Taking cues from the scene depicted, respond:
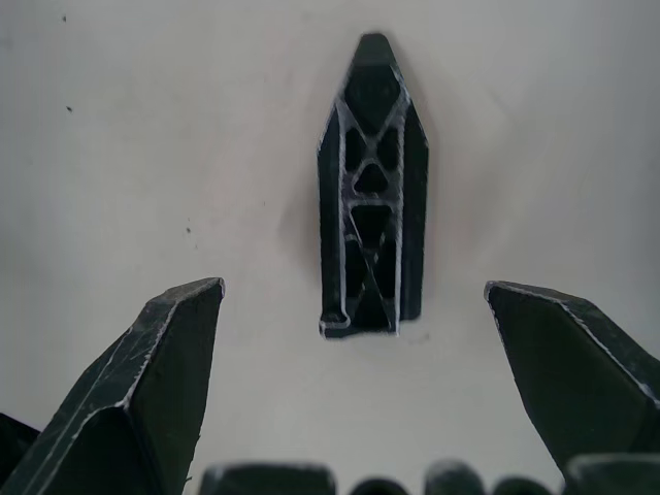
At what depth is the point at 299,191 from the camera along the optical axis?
0.114 meters

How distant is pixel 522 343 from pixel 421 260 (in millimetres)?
32

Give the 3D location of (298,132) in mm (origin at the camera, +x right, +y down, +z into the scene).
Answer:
(-9, -31, 108)

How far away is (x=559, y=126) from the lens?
3.67 inches

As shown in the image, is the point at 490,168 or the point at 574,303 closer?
the point at 574,303

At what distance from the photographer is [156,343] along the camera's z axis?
6.6cm

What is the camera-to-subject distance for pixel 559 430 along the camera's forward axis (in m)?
0.077

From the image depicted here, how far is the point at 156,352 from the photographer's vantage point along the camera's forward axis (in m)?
0.065

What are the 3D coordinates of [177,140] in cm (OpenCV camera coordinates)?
(-4.6, -3.1, 11.7)

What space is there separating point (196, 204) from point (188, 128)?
2.3 cm

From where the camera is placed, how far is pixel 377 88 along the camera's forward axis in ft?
0.292

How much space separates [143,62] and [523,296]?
4.60 inches

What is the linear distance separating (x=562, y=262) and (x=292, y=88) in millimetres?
83

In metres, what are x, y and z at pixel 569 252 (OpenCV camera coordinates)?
(0.060, 0.002, 0.101)

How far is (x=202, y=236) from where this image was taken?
0.127 metres

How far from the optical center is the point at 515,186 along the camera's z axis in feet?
0.329

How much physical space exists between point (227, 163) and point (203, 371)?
0.195ft

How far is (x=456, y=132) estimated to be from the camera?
0.327 feet

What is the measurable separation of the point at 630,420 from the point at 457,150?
66 millimetres

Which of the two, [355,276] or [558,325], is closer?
[558,325]

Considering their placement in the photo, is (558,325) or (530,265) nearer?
(558,325)
